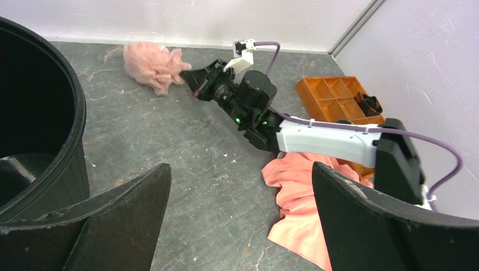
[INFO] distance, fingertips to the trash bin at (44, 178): 0.159 meters
